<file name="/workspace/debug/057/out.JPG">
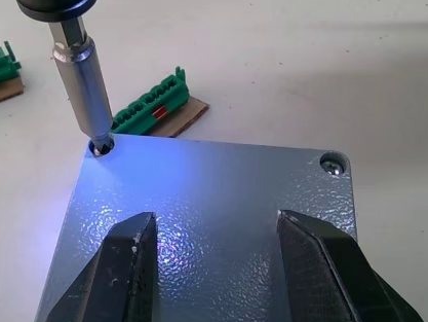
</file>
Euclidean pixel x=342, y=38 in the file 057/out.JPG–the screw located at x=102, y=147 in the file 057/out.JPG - 0.153 m
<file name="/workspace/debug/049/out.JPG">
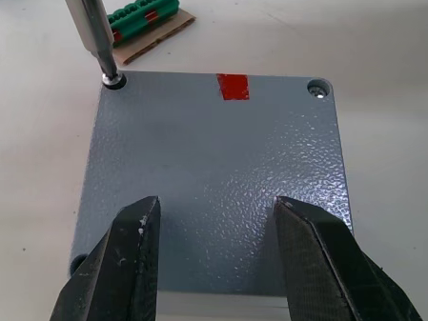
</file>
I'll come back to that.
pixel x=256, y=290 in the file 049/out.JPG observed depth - 0.094 m
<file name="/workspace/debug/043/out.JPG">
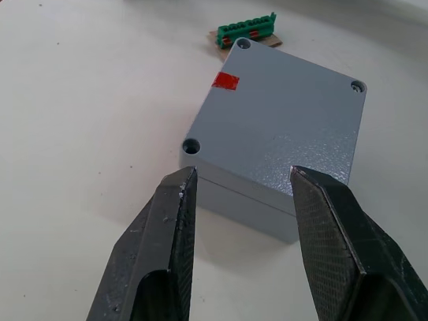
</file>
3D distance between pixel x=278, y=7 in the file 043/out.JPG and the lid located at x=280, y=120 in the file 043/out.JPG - 0.150 m
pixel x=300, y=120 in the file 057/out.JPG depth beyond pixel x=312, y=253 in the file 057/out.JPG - 0.110 m
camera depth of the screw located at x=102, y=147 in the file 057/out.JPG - 0.117 m
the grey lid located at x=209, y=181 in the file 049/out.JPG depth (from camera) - 0.104 m
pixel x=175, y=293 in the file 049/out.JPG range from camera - 0.095 m
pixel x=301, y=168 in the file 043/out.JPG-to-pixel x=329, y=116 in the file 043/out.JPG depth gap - 0.046 m
